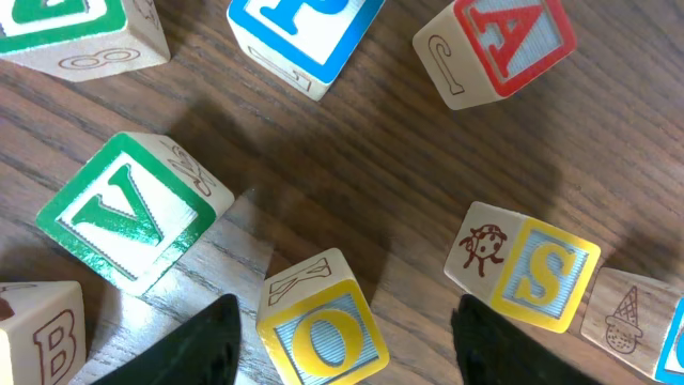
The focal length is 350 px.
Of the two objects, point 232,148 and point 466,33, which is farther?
point 232,148

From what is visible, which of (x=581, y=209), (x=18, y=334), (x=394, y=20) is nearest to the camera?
(x=18, y=334)

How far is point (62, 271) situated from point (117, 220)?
48mm

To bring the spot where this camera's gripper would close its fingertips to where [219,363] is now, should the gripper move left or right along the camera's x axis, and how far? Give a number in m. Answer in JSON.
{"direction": "left", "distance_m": 0.029}

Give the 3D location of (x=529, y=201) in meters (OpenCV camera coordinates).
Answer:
(0.071, 0.003, 0.133)

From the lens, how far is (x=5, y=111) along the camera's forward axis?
10.1 centimetres

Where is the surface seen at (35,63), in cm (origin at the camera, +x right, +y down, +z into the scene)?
(-7.5, -3.1, 8.3)

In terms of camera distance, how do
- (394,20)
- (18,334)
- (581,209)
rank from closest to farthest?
(18,334), (394,20), (581,209)

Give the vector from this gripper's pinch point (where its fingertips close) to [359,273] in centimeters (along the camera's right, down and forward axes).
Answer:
(0.6, -0.5, 3.0)

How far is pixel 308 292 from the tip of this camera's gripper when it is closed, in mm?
11

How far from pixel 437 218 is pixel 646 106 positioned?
0.317 ft

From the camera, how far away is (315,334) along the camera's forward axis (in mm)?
93

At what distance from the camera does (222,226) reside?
115 millimetres

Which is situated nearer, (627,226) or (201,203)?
(201,203)

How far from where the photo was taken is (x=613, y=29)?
13.0 cm

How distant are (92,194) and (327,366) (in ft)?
0.241

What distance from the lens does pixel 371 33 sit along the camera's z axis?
0.116 m

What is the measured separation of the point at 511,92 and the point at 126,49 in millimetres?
102

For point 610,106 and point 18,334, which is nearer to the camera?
point 18,334

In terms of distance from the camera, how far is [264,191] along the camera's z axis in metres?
0.116

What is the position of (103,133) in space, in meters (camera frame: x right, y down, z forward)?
(-0.075, -0.018, 0.106)

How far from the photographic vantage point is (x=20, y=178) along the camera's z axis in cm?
10.4

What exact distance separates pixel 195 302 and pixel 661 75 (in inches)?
7.69

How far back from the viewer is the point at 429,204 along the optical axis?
0.126 metres

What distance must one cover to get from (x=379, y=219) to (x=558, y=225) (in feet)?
0.240

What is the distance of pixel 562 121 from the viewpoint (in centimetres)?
13.1

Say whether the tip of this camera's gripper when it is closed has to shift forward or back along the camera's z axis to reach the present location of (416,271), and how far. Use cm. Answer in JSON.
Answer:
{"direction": "forward", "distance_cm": 3.4}
